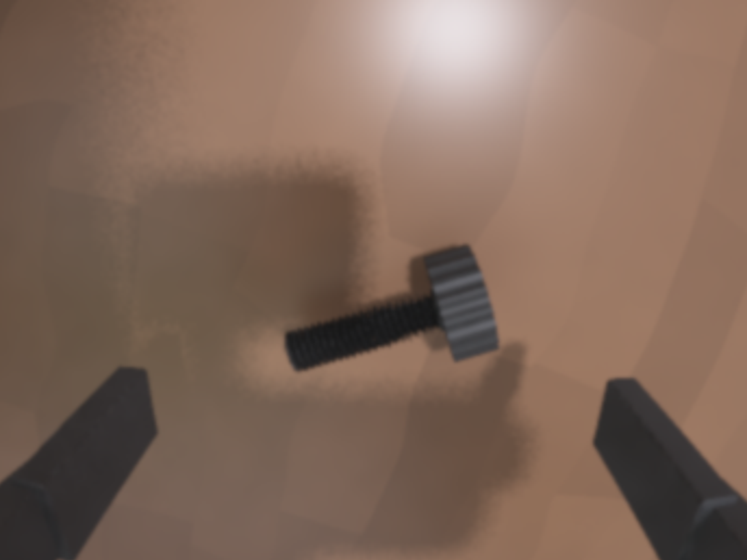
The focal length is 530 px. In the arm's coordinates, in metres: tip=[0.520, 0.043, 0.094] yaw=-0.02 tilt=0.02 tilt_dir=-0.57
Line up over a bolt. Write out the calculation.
Bolt: at (385, 324)
Going straight down, the gripper lands at: (374, 340)
Error right in the picture ≈ 0.003 m
Error up in the picture ≈ 0.004 m
Picture right, in the arm's axes = (cos(yaw), sin(yaw)) = (cos(-0.02), sin(-0.02)) = (1.000, -0.020)
Picture up, in the arm's axes = (-sin(yaw), cos(yaw)) = (0.020, 1.000)
Move = error right × picture right + error up × picture up = 0.003 × (1.000, -0.020) + 0.004 × (0.020, 1.000) = (0.003, 0.004) m
New position = tip + move = (0.520, 0.043) + (0.003, 0.004) = (0.523, 0.047) m
Distance to move = √(0.003² + 0.004²) = 0.005 m
Already lined up (within 0.02 m)? 0.005 < 0.02, so yes
